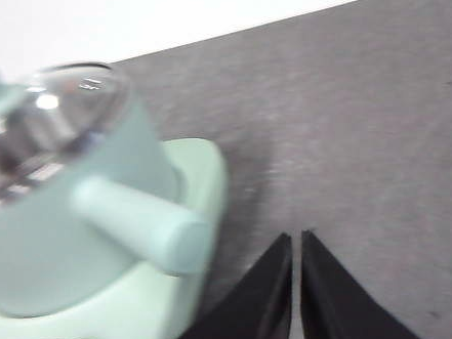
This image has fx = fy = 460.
**Operator check: the steamer at (51, 221) left or right of TCP? Tell me briefly.**
My answer: left.

**How far away from the fingertips is the lid at (41, 120)? Tell me briefly.**
About 23.5 centimetres from the lid at (41, 120).

**How far must you still advance to be level with the steamer at (51, 221)? Tell me briefly.**
Around 11.3 centimetres forward.

